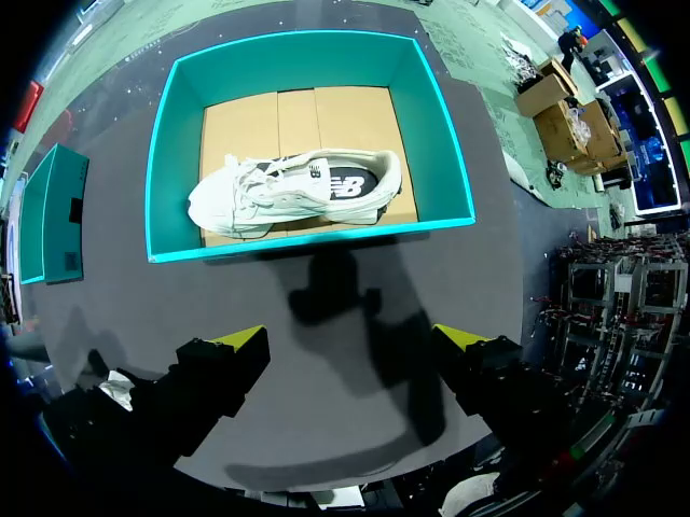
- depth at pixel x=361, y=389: 34.6cm
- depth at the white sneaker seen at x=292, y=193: 22.5cm
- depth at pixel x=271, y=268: 32.9cm
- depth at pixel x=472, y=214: 23.1cm
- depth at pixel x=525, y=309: 132.6cm
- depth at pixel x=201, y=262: 30.9cm
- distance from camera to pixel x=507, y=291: 40.5cm
